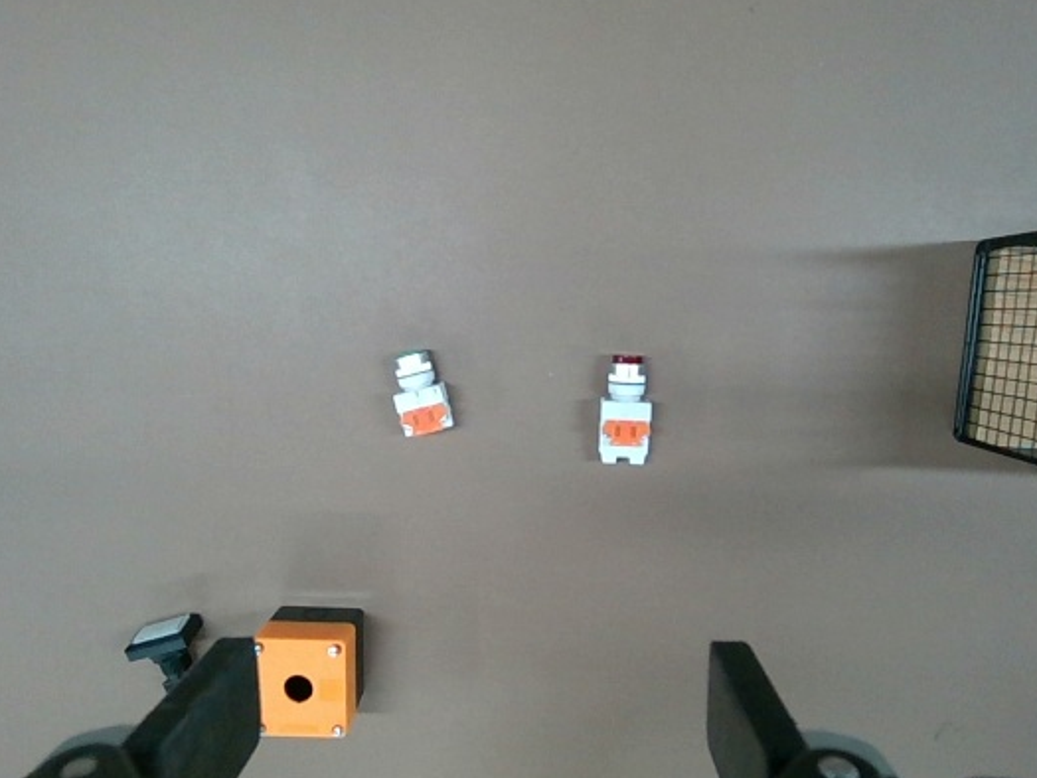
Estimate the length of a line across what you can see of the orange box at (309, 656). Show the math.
Physical size ≈ 9.5 cm
Edges: (309, 609), (309, 735)
Size in the image = 735 - 609 = 126 px
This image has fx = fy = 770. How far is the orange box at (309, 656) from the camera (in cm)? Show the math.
Distance = focal length × physical size / size in the image = 770 × 9.5 / 126 = 58.1 cm
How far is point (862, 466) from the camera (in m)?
0.61
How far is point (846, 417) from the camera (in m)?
0.61
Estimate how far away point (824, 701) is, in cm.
63.4
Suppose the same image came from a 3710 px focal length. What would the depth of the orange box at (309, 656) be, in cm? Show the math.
Distance = focal length × physical size / size in the image = 3710 × 9.5 / 126 = 279.7 cm
